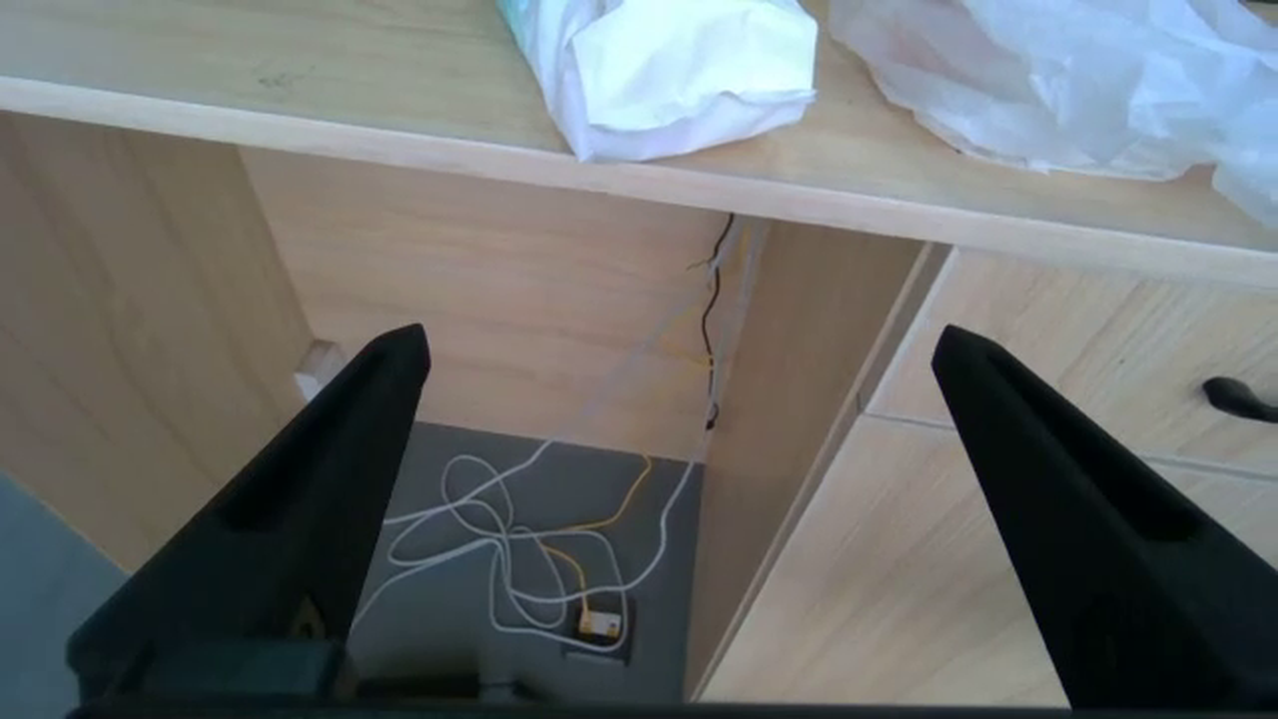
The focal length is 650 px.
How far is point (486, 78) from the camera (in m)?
0.348
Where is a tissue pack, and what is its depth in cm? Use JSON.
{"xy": [659, 72], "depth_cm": 26.7}
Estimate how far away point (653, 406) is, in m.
1.110
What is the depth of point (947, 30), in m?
0.283
